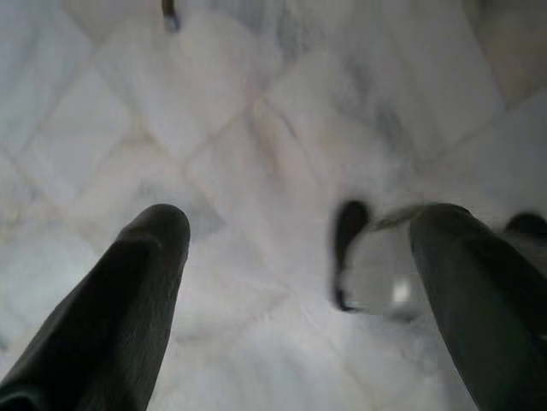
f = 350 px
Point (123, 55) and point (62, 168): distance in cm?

About 24.8 centimetres.

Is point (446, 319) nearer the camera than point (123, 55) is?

Yes.

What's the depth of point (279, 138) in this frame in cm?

About 62.2 centimetres.

